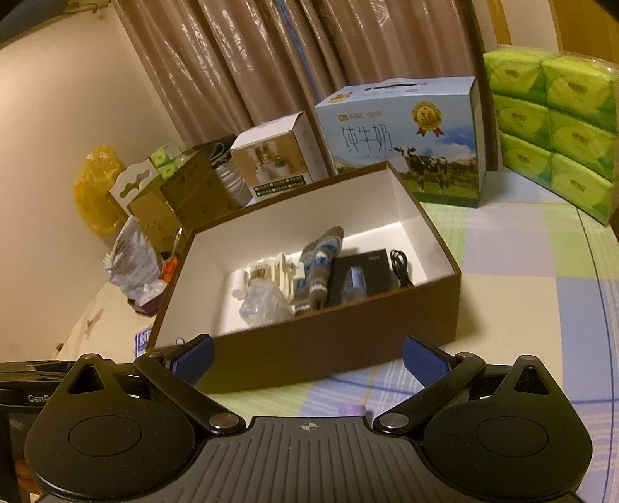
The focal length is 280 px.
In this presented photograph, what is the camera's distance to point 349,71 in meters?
1.10

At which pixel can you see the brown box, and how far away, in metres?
(332, 348), 0.278 metres

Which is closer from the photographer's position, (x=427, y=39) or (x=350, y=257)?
(x=350, y=257)

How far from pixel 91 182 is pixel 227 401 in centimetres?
140.9

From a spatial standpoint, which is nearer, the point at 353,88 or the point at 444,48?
the point at 353,88

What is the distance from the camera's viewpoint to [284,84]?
4.013ft

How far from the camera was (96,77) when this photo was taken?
1080 millimetres

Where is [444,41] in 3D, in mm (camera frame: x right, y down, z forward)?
(579, -963, 852)

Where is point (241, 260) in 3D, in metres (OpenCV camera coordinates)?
(-0.121, -0.012, 0.508)

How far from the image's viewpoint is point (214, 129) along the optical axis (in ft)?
5.29

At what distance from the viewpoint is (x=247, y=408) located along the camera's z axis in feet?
1.06

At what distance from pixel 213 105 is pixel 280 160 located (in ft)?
4.38

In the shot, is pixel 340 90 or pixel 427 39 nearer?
pixel 340 90

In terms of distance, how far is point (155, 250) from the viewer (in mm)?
1115

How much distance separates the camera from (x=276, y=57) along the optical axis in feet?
3.67

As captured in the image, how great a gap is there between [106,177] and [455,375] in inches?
63.54

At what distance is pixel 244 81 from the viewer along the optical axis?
4.104 ft
